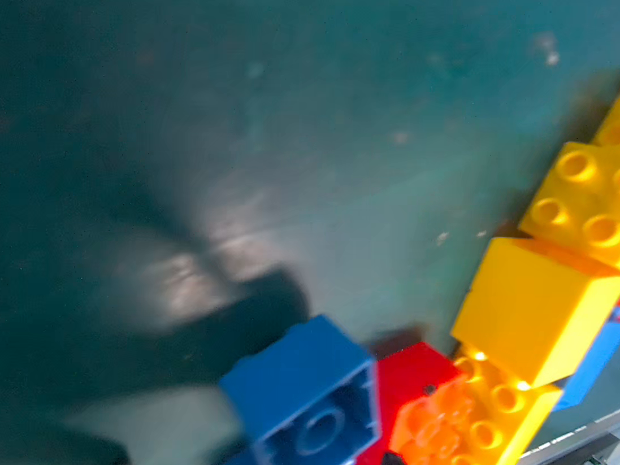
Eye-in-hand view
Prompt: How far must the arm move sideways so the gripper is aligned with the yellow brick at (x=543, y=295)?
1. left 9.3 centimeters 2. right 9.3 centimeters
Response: 2

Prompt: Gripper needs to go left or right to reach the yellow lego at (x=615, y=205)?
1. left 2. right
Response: 2

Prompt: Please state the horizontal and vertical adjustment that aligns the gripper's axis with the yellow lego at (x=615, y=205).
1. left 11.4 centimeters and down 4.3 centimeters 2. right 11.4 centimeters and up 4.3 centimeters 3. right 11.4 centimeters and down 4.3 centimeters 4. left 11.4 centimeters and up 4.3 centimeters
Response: 2

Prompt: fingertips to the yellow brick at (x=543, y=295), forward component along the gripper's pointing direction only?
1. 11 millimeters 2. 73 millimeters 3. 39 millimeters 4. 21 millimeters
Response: 3

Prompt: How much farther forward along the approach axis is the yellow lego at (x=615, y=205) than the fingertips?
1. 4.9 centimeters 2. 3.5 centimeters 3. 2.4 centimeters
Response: 1

